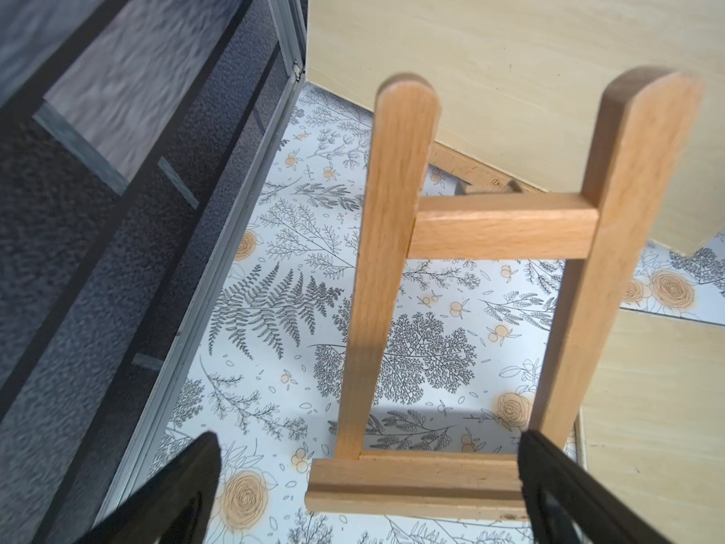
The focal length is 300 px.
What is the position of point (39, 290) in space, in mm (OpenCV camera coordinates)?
(-235, 13, 225)

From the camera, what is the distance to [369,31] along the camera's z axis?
12.66 inches

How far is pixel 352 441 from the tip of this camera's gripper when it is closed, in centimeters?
12.8

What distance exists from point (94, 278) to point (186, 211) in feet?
0.395

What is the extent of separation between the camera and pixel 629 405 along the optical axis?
0.261 meters

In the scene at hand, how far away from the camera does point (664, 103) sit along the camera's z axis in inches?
3.15

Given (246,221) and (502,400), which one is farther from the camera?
(246,221)

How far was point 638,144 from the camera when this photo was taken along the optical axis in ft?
0.283

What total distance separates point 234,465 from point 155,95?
0.330 m

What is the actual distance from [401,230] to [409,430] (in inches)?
8.68

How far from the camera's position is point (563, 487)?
0.071 m

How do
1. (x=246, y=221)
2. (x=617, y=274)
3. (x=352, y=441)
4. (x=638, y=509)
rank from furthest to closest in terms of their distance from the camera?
1. (x=246, y=221)
2. (x=638, y=509)
3. (x=352, y=441)
4. (x=617, y=274)

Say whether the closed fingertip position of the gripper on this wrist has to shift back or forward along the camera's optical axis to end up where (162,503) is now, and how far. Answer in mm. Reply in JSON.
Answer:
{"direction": "back", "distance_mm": 21}

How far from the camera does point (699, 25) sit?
7.95 inches

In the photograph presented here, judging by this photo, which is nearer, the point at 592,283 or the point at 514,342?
the point at 592,283

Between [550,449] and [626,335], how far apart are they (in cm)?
28.5

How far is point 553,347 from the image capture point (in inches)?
5.67

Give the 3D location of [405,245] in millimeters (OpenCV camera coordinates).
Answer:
(16, -9, 112)

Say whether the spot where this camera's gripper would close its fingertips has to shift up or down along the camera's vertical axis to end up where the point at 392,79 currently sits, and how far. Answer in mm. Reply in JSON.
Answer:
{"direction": "up", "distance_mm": 100}

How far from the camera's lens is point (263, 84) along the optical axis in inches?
19.00

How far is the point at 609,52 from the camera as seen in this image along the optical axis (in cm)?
23.1

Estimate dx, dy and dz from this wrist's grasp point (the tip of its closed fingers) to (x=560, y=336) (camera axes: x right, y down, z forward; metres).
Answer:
(0.088, -0.023, 0.041)

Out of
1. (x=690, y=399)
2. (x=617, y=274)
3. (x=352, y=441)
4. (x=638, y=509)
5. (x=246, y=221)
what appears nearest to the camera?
(x=617, y=274)

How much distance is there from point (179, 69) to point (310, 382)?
1.077 ft

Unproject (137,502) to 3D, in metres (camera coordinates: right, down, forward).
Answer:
(-0.051, 0.049, 0.070)

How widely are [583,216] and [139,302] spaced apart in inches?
14.58
